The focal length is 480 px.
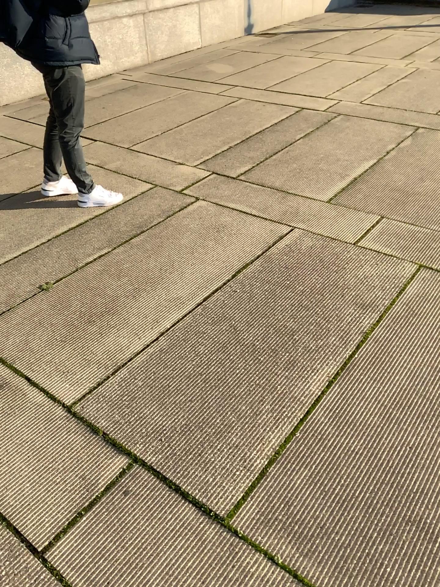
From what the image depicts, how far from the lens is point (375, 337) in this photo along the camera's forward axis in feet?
6.85

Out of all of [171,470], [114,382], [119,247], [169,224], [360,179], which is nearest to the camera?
[171,470]

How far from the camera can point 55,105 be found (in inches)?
109

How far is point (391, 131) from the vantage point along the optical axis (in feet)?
13.9

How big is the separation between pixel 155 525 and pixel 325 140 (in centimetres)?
346

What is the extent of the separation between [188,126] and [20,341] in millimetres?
3054

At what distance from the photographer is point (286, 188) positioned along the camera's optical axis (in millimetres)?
3346

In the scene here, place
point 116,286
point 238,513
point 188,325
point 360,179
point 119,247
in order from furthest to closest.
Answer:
1. point 360,179
2. point 119,247
3. point 116,286
4. point 188,325
5. point 238,513

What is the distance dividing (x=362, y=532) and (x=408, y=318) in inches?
41.1

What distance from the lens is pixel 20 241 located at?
9.45ft

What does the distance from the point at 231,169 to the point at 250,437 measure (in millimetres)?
2417

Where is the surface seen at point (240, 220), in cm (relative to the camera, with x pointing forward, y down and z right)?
(301, -42, 13)

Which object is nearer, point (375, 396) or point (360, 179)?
point (375, 396)

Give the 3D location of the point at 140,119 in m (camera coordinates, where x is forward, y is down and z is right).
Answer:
(4.84, -1.68, -0.79)

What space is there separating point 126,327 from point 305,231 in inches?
49.0

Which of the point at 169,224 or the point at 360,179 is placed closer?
the point at 169,224

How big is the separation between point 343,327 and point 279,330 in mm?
283

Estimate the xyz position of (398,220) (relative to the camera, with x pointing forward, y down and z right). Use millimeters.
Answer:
(2912, -403, 1081)

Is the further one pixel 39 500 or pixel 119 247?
pixel 119 247

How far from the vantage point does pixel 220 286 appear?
96.2 inches

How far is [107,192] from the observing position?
3.36 m

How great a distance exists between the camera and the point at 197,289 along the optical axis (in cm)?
244

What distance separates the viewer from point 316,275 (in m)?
2.48
